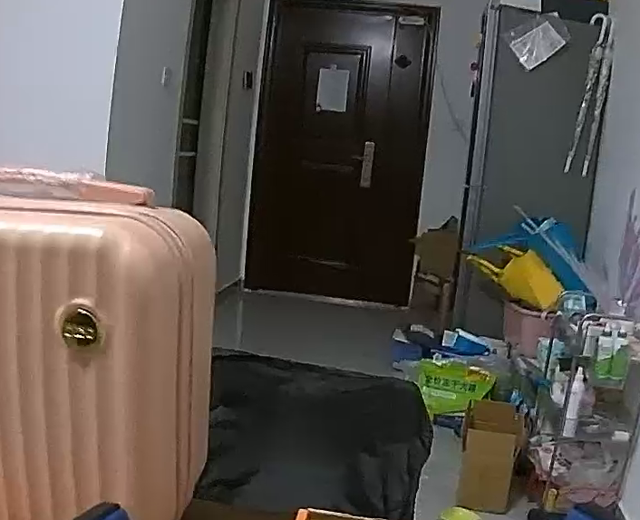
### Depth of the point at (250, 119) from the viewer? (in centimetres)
468.7 cm

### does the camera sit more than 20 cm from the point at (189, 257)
yes

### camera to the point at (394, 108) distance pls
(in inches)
181.9 in

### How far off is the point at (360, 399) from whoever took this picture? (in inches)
46.5 in

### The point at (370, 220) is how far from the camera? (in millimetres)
4755 mm

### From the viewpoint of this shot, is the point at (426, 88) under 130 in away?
no

